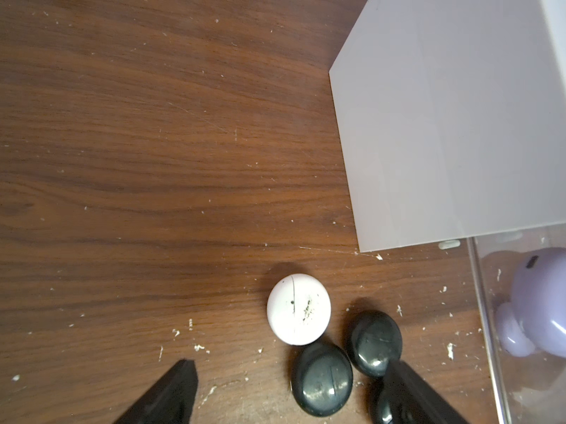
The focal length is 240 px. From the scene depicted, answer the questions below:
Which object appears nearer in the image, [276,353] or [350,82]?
[276,353]

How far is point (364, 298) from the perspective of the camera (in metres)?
0.207

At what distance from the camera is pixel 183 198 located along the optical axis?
183mm

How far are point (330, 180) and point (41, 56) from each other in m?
0.230

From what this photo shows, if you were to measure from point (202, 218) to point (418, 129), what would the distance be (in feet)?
0.516

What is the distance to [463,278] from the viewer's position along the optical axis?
241 mm

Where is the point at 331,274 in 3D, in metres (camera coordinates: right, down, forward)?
(0.043, 0.052, 0.203)

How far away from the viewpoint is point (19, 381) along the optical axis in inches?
5.51

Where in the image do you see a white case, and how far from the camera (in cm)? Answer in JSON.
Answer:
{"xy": [298, 309], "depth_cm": 16.9}

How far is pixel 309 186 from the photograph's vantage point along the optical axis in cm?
21.2

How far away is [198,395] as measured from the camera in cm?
16.1

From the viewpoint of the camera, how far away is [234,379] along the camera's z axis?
16.9 centimetres

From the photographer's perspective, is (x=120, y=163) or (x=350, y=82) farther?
(x=350, y=82)

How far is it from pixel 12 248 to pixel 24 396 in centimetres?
8.4

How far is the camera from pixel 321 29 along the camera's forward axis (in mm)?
247

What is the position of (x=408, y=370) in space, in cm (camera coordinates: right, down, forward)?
(4.4, 5.2, 7.9)

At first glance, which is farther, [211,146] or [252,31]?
[252,31]

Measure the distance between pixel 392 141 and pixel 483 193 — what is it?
0.224 feet
